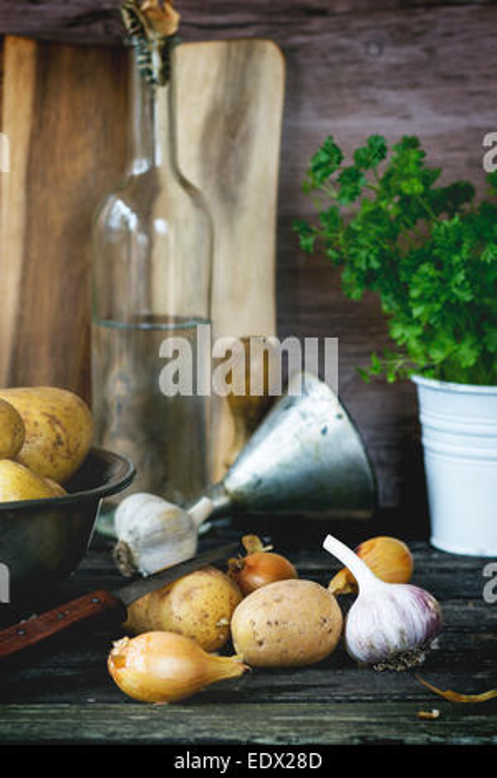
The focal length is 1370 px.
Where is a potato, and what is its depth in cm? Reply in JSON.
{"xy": [189, 608], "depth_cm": 72.1}
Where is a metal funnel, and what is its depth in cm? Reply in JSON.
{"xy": [300, 461], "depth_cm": 91.9}
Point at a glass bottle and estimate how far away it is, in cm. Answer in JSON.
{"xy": [153, 300], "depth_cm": 101.3}
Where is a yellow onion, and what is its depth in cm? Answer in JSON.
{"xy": [166, 667], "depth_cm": 66.6}
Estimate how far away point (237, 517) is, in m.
0.961
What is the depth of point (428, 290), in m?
0.845
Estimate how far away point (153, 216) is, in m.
0.997
